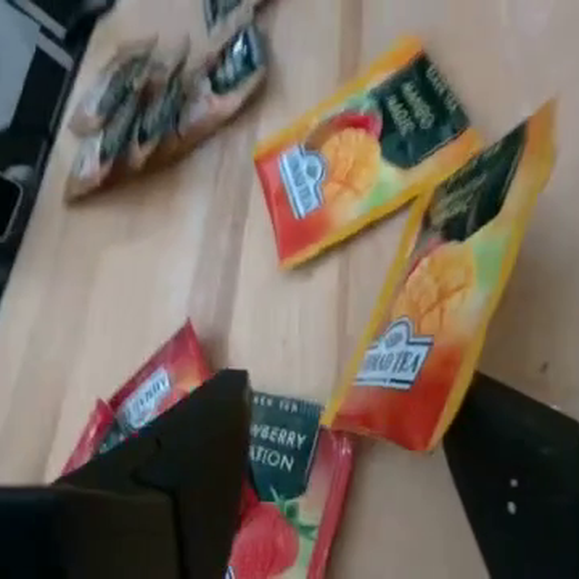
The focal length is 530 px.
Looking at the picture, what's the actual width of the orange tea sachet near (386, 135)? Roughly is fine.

Around 7 centimeters across.

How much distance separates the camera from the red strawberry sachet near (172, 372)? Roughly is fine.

18 centimeters or so.

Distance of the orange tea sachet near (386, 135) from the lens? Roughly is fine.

17 centimeters, roughly.

